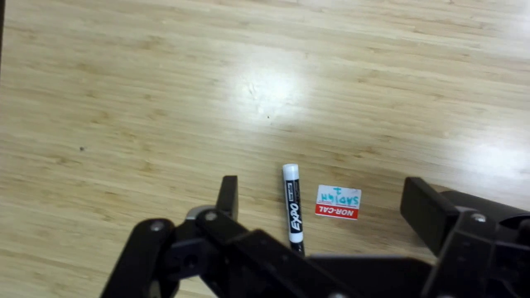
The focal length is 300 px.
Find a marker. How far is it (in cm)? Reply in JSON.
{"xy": [291, 176], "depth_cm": 34.5}
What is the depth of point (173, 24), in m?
0.36
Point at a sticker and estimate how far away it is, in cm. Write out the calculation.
Location: (337, 199)
Edge pixels: (316, 199), (359, 205)
Span in pixels = √((359 − 316)² + (205 − 199)²) = 43 px
True span ≈ 5.1 cm
Depth = focal length × true span / span in pixels = 300 × 5.1 / 43 = 35.6 cm
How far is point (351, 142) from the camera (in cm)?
35.5
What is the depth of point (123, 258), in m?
0.09
